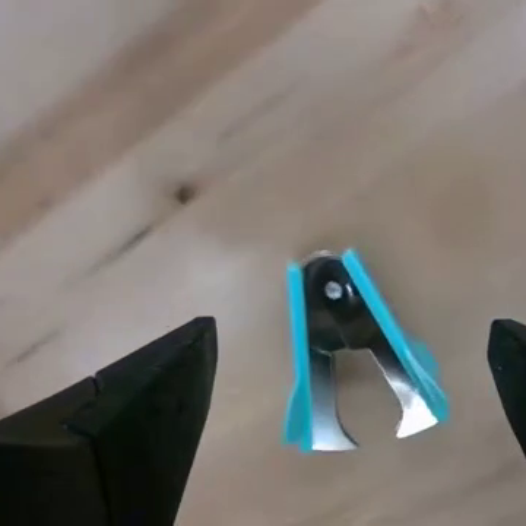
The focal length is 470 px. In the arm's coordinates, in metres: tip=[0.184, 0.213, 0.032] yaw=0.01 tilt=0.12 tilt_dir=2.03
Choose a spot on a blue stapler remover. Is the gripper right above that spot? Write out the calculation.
Blue stapler remover: at (341, 319)
Spot straight below the gripper: (354, 315)
Gap right in the image ≈ -0.003 m
Gap up in the image ≈ -0.001 m
Image right, in the arm's axes = (cos(yaw), sin(yaw)) = (cos(0.01), sin(0.01)) = (1.000, 0.010)
Image up, in the arm's axes = (-sin(yaw), cos(yaw)) = (-0.010, 1.000)
Move = gap right × image right + gap up × image up = -0.003 × (1.000, 0.010) + (-0.001) × (-0.010, 1.000) = (-0.003, -0.001) m
Goal = tip + move = (0.184, 0.213) + (-0.003, -0.001) = (0.181, 0.212) m
Distance to move = √((-0.003)² + (-0.001)²) = 0.003 m
Lined up (within 0.02 m)? 0.003 < 0.02, so yes
